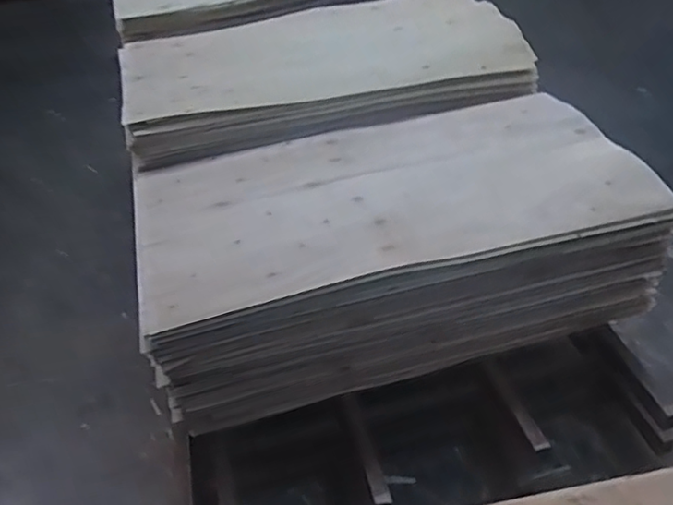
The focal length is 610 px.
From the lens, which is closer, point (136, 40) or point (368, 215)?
point (368, 215)

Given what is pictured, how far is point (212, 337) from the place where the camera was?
127.2 cm

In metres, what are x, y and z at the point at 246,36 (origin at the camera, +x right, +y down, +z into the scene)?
(-0.309, -0.745, 2.114)

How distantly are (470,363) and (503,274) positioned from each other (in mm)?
258

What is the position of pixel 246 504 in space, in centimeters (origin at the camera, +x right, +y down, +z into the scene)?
(-22.1, 62.1, 150.1)

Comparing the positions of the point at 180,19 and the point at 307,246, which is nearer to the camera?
the point at 307,246

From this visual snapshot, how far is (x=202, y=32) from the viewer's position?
6.840 feet

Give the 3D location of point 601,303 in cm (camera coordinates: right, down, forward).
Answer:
(67.5, 13.0, 155.8)

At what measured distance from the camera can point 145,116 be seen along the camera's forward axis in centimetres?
172.5

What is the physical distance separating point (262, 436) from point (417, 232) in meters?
0.628

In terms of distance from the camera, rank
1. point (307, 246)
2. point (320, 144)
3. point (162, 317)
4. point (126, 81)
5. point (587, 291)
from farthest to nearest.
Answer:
point (126, 81)
point (320, 144)
point (587, 291)
point (307, 246)
point (162, 317)

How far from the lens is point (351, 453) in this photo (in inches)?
59.49

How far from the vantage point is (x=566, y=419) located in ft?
5.292

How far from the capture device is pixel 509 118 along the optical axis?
5.739 feet

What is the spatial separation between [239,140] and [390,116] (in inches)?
18.32

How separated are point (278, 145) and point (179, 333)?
0.708m

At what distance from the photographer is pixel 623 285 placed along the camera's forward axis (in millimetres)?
1549

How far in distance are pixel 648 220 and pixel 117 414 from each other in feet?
4.912

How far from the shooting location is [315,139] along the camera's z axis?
1.792 meters

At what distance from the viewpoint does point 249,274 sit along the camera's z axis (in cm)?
133.0

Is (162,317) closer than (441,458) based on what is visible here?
Yes

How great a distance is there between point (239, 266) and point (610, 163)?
0.975 metres

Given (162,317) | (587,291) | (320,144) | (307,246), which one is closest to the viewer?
(162,317)
